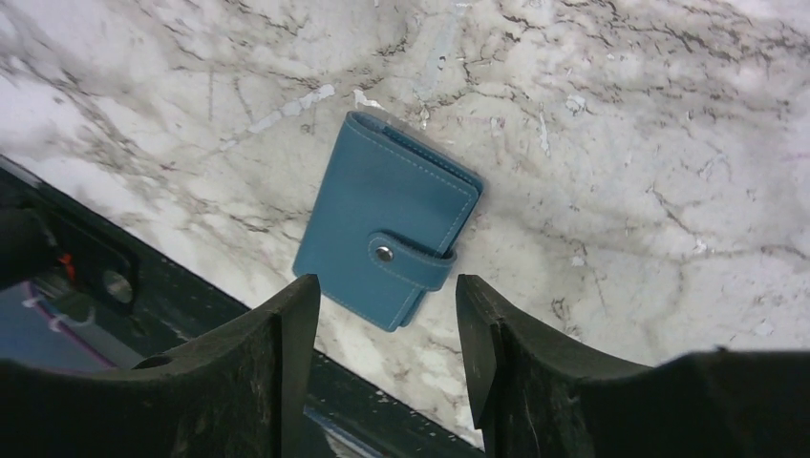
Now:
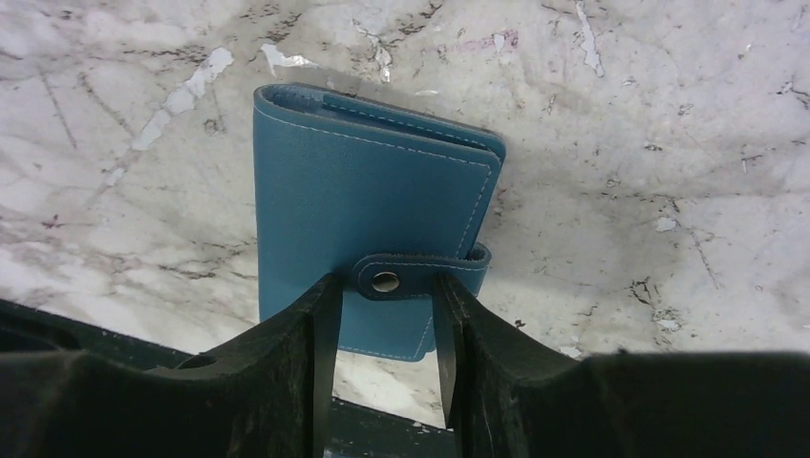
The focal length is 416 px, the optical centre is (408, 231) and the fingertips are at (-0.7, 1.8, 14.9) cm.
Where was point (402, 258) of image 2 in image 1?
[404, 241]
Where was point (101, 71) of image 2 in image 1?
[250, 79]
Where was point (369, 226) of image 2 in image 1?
[388, 215]
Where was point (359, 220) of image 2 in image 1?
[383, 209]
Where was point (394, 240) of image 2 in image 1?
[402, 229]
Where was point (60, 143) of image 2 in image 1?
[201, 115]
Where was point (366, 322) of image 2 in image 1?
[364, 285]
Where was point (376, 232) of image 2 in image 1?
[392, 220]
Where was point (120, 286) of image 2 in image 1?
[195, 225]
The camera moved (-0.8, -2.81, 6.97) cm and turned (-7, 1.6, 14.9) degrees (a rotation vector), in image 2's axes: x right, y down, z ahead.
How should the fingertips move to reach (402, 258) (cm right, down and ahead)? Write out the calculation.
Match in image 1: (404, 241)
Lens distortion: small
With the camera's turn undone = (404, 241) rotated by (7, -1.6, -14.9) degrees = (389, 193)
Parallax in y = 193 - 258 = -65 px
Pixels from centre = 193 - 231 = -38 px
Depth = (focal length * move down - pixels from centre * move ahead) / parallax = (416 * (-2.81) - (-38) * 6.97) / (-65) = (-1168.96 - (-264.86)) / (-65) = -904.1 / (-65) = 13.9 cm
Right of the camera = (x - centre x) * depth / focal length = (402 - 408) * 13.9 / 416 = -0.2 cm
Down from the camera = (y - centre y) * depth / focal length = (258 - 231) * 13.9 / 416 = 0.9 cm
From the fingertips = (right, down, depth) - fingertips = (-0.2, 0.9, 13.9) - (-0.7, 1.8, 14.9) = (0.5, -0.9, -1.0) cm
If I closed now, would that point be between the fingertips? maybe
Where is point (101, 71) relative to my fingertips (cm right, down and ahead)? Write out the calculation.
Match in image 1: (250, 79)
Lens distortion: small
With the camera's turn undone = (250, 79) rotated by (7, -1.6, -14.9) degrees = (186, 68)
Parallax in x = 186 - 101 = 85 px
Pixels from centre = 186 - 408 = -222 px
Depth = (focal length * move right - pixels from centre * move ahead) / parallax = (416 * (-0.8) - (-222) * 6.97) / 85 = (-332.8 - (-1547.34)) / 85 = 1214.54 / 85 = 14.3 cm
Right of the camera ~ -10.7 cm
Down from the camera ~ -5.7 cm
From the fingertips = (right, down, depth) - fingertips = (-10.7, -5.7, 14.3) - (-0.7, 1.8, 14.9) = (-10.0, -7.5, -0.6) cm
If I closed now, would that point be between the fingertips? no
